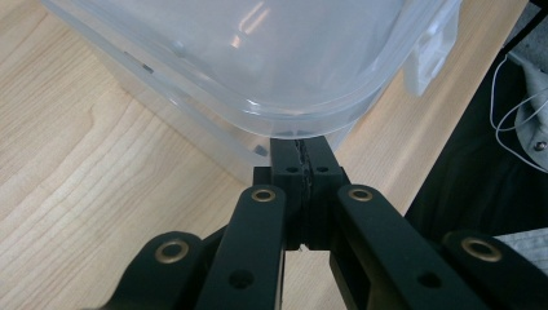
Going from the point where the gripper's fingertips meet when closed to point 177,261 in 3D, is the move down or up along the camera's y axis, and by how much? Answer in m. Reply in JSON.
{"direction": "down", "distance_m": 0.026}

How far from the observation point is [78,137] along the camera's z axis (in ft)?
0.712

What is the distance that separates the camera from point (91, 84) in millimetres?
229

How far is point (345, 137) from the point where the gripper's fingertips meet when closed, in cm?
14.9

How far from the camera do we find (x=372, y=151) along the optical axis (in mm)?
246

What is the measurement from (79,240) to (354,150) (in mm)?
224

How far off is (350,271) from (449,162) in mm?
313

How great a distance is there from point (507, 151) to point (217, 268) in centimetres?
36.6

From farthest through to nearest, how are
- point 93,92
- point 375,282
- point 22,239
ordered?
point 93,92, point 22,239, point 375,282

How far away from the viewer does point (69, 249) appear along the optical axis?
0.197m

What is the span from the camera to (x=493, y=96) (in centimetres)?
36.0

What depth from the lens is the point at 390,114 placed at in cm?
25.8

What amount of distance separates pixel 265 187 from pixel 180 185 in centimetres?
15.3

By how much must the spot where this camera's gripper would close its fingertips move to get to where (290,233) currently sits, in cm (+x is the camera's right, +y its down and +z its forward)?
(0.0, 2.9, -2.0)

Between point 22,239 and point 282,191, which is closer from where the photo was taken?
point 282,191

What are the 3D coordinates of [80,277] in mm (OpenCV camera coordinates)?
(-135, 85, 194)

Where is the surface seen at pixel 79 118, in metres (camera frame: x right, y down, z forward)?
(-0.154, -0.029, 0.221)

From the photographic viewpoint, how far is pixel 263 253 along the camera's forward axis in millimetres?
58

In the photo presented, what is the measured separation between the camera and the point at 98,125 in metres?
0.221

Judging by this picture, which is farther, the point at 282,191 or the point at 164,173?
the point at 164,173

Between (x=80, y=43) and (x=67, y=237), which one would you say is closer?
(x=67, y=237)

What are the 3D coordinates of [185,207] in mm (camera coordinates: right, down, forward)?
(-68, 40, 214)

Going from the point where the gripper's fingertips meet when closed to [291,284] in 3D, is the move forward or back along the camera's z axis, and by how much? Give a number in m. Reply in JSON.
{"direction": "forward", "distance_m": 0.103}

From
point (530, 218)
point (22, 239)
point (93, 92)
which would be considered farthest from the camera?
point (530, 218)

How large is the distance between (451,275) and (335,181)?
0.133ft

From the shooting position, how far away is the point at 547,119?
0.290 meters

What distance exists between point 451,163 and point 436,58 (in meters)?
0.163
